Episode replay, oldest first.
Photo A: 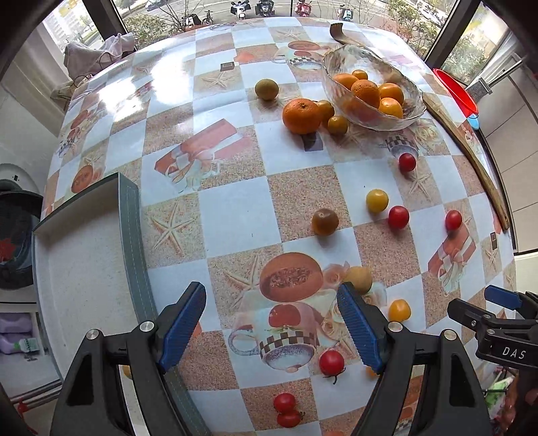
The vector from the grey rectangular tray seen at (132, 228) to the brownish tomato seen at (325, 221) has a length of 17 cm.
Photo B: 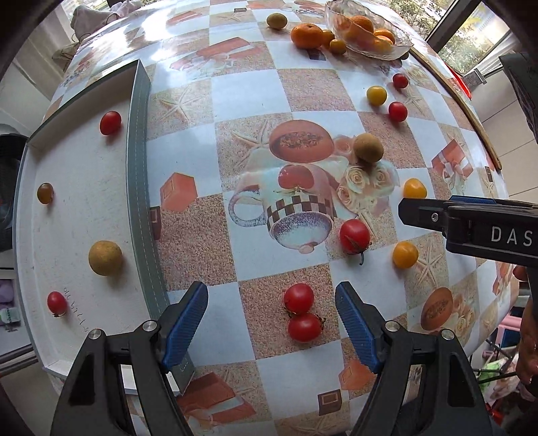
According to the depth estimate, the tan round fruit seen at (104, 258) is 11 cm from the camera.
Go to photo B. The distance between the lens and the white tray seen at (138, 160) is 12 cm.
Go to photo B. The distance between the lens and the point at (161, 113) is 15 cm.
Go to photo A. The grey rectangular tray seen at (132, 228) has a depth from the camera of 16 cm.
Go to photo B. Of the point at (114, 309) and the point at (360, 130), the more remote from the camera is the point at (360, 130).
